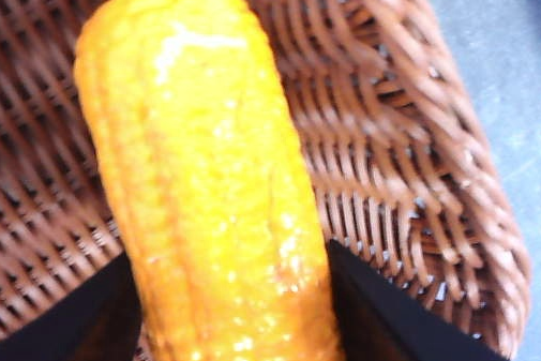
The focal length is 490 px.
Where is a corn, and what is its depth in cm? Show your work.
Location: (204, 175)
Edges: (116, 217), (304, 166)
Span in the image = sqrt((304 - 116)^2 + (217 - 166)^2) = 195 px
Physical span ≈ 4.2 cm
Distance = focal length * physical span / span in the image = 490 * 4.2 / 195 = 10.6 cm
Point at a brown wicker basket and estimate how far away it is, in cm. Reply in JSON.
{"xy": [1, 223], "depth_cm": 14.2}
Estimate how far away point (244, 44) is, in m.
0.103
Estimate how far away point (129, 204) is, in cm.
10.0
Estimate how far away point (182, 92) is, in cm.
9.6
